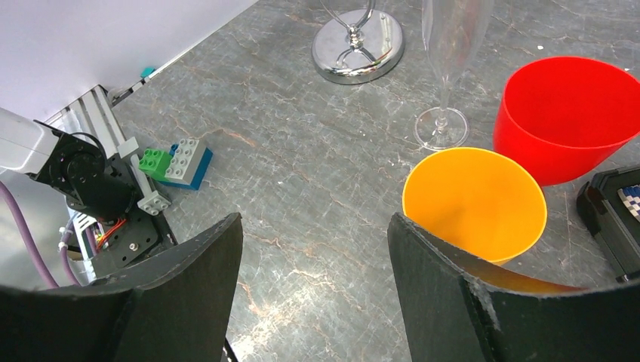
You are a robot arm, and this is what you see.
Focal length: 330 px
What is the Euclidean distance from the gripper fingertips to the orange cup at (x=472, y=195)? In centimeters, please.

16.6 centimeters.

